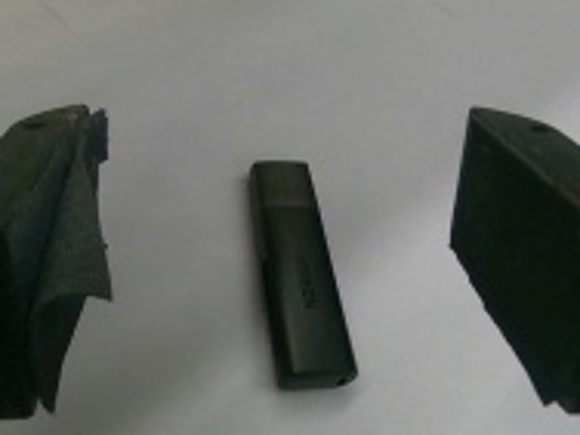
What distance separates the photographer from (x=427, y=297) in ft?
0.584

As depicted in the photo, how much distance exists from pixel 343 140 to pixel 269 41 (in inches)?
1.72

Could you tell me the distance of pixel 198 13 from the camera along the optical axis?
21.5 centimetres

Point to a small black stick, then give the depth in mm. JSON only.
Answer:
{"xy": [300, 279], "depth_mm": 161}

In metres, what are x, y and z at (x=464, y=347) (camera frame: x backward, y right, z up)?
(-0.173, 0.044, -0.033)

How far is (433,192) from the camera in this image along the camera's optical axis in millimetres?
199

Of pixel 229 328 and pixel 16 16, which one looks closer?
pixel 229 328

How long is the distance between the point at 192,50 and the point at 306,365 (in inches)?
4.23

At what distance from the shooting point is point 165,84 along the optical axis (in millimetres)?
196

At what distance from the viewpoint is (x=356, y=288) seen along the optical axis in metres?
0.174

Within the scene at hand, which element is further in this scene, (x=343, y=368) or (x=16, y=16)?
(x=16, y=16)

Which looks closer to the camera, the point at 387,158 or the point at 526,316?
the point at 526,316

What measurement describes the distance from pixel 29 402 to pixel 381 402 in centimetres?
9.7

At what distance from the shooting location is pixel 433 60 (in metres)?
0.231

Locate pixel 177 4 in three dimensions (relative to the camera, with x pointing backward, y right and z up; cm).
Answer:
(-21.5, -3.7, 7.0)

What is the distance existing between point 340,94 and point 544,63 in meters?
0.084

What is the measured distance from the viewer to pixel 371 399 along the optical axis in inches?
6.27

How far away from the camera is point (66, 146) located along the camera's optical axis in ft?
0.321
